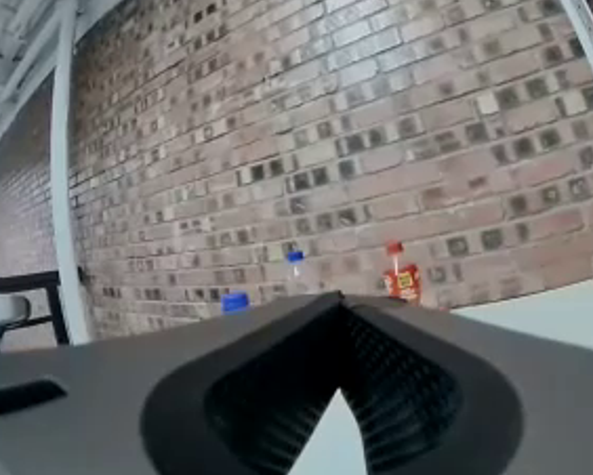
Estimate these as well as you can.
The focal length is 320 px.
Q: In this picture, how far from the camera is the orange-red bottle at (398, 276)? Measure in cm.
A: 56.1
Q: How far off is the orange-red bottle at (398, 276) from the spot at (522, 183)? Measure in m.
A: 0.362
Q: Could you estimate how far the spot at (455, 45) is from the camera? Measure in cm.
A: 60.0
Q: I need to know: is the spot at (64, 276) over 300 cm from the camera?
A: No.
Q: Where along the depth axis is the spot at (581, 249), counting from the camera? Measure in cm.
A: 55.8
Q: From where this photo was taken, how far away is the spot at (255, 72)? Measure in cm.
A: 91.7
